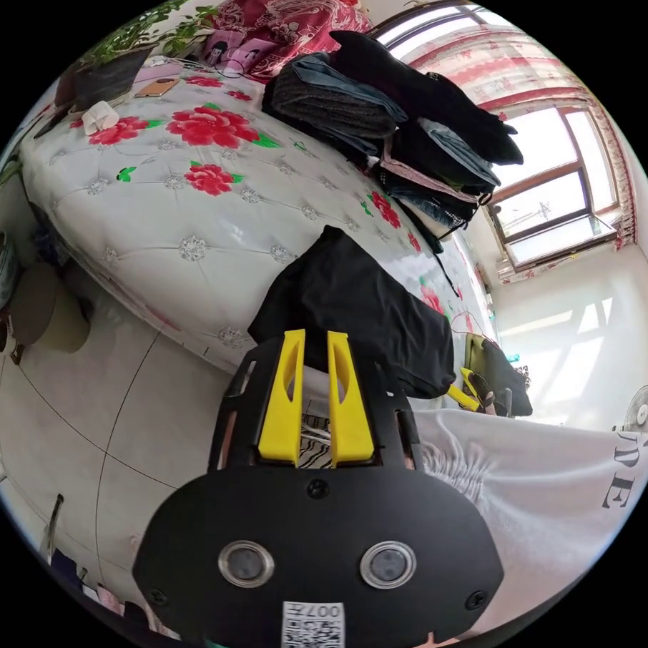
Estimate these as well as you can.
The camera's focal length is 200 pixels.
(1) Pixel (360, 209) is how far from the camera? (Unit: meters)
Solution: Around 0.573 meters.
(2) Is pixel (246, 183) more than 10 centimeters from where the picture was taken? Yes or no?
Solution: yes
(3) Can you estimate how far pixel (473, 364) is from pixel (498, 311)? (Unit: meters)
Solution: It comes to 2.320 meters.
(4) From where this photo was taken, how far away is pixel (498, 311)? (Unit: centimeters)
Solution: It's about 225.3 centimeters away.
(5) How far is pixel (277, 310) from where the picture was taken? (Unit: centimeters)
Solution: It's 27.9 centimeters away.
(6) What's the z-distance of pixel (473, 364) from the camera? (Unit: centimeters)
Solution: 81.0 centimeters from the camera.
